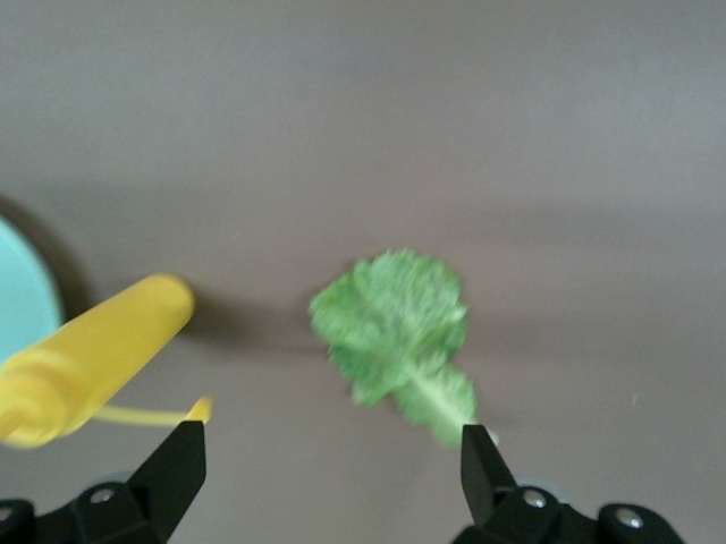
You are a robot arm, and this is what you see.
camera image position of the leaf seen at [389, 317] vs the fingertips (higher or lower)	higher
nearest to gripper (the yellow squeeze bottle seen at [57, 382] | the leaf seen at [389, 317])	yellow squeeze bottle
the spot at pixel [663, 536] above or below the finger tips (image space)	below
